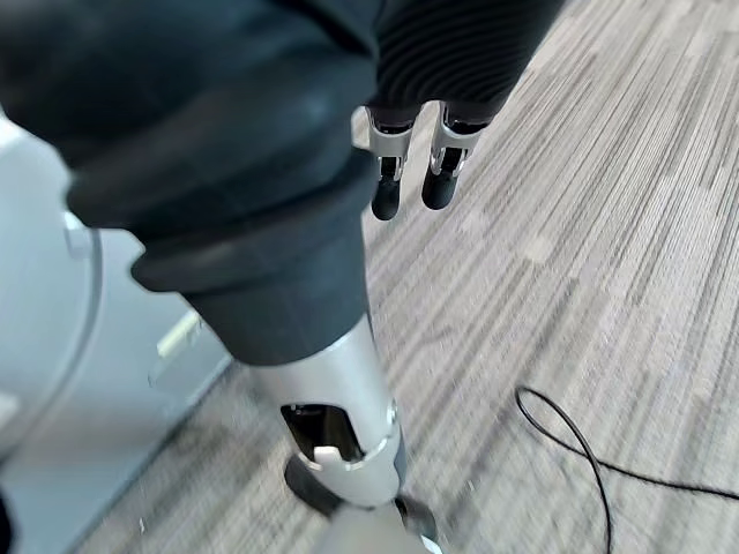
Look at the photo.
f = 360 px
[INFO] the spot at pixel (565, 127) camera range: 27 inches
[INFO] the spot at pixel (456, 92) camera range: 3 inches
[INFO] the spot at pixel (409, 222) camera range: 23 inches
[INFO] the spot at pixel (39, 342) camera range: 11 inches
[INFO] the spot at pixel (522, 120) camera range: 27 inches
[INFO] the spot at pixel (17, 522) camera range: 14 inches
